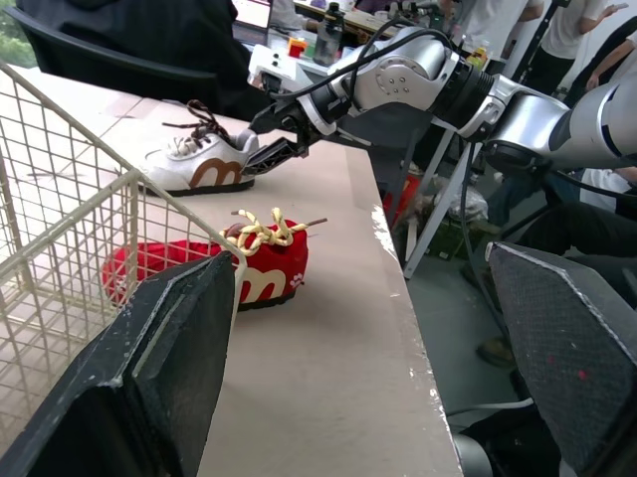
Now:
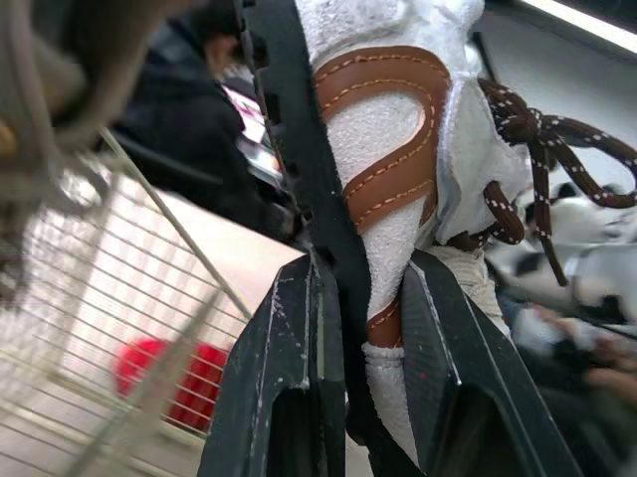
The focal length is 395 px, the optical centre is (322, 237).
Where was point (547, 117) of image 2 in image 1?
moved
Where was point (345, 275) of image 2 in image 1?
moved
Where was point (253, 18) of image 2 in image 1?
moved
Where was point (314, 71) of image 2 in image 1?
moved
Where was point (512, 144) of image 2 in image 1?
moved
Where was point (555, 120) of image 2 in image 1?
moved
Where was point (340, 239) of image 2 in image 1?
moved
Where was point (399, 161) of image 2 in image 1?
moved
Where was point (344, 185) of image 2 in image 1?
moved
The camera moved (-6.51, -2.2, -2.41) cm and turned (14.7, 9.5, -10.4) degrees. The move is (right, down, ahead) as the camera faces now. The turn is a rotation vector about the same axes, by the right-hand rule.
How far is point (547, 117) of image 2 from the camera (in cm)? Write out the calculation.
Same point in image 1: it moved, so can't triangulate
Depth ≈ 12.1 cm
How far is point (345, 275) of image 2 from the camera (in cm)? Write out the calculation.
Same point in image 1: it moved, so can't triangulate
Depth ≈ 8.1 cm
